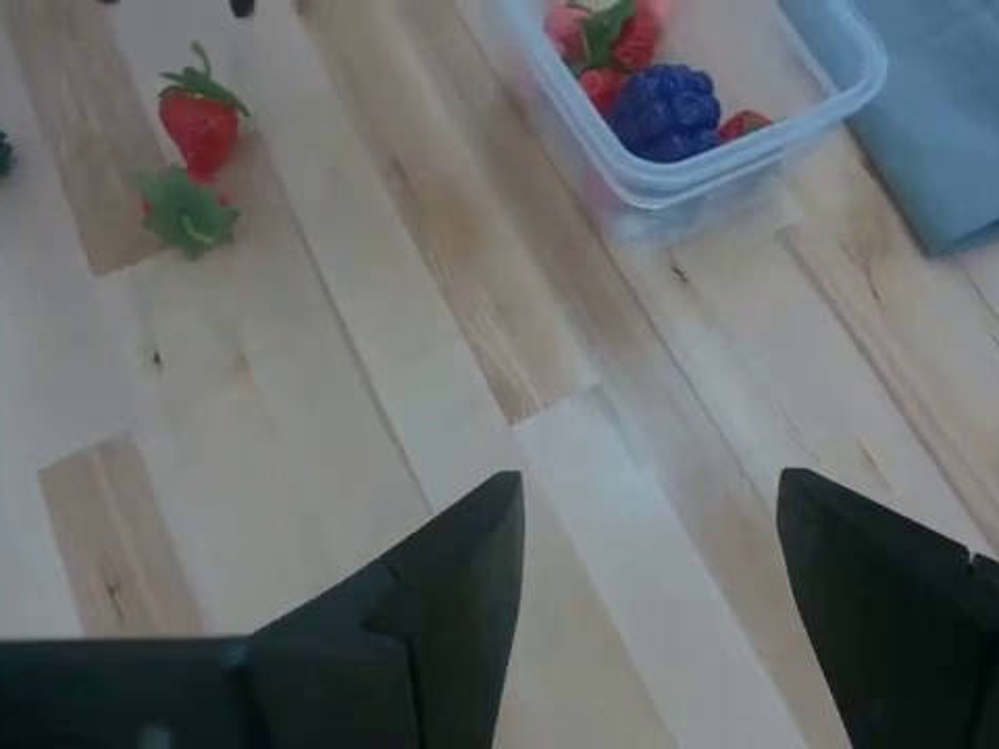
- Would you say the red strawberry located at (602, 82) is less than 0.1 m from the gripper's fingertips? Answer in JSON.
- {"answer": false}
